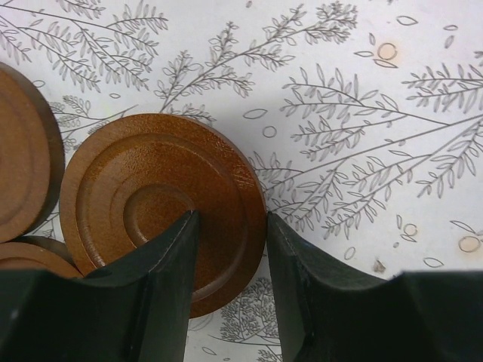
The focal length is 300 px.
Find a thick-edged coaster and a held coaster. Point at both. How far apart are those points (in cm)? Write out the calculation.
Thick-edged coaster: at (23, 150), depth: about 16.2 cm
Held coaster: at (143, 188), depth: about 15.1 cm
Difference across the image: about 7.4 cm
Depth difference = 16.2 - 15.1 = 1.1 cm
Total distance = sqrt(difference across the image^2 + depth difference^2) = sqrt(7.4^2 + 1.1^2) = 7.5 cm
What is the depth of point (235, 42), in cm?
14.1
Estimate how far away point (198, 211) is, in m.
0.149
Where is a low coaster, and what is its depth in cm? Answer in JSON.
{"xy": [26, 256], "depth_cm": 17.2}
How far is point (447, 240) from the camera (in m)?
0.138
